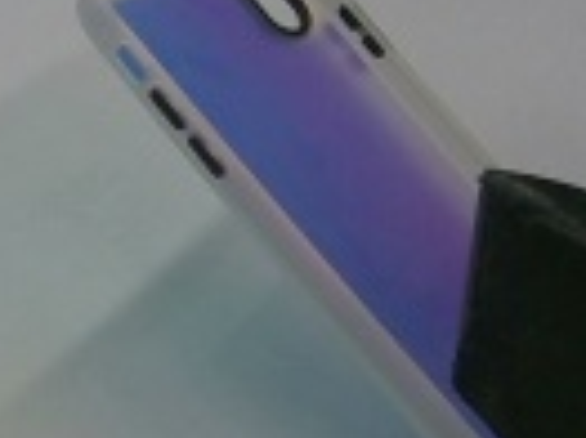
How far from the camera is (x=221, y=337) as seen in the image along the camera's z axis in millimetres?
288

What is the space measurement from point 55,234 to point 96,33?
102 mm

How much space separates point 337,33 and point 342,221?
0.059 metres

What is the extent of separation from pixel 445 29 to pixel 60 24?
0.574 ft

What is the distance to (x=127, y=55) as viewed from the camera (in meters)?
0.206

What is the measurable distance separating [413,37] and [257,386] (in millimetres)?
211

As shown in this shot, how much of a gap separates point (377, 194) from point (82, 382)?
93 mm

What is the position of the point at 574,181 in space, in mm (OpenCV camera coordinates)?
(100, -15, 396)

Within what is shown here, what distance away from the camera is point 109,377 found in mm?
265

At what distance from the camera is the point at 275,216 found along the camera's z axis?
21.0cm

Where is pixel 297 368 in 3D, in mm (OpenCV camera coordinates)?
(0, 43, 289)

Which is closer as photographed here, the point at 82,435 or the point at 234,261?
the point at 82,435

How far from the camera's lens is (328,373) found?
0.959 feet

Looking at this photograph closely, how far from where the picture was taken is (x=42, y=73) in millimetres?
346

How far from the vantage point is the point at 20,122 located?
32.4 cm

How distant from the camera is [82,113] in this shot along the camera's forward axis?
33.7 cm

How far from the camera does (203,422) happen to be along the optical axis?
26.6cm

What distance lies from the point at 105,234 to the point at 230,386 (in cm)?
6.2

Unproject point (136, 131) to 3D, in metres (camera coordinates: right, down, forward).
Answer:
(-0.055, -0.031, 0.339)

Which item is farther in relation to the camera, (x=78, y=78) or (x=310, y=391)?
(x=78, y=78)

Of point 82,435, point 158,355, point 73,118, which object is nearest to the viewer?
point 82,435

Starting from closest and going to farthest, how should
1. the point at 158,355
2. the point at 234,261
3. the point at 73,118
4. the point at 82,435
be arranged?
1. the point at 82,435
2. the point at 158,355
3. the point at 234,261
4. the point at 73,118

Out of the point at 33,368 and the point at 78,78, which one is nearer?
the point at 33,368
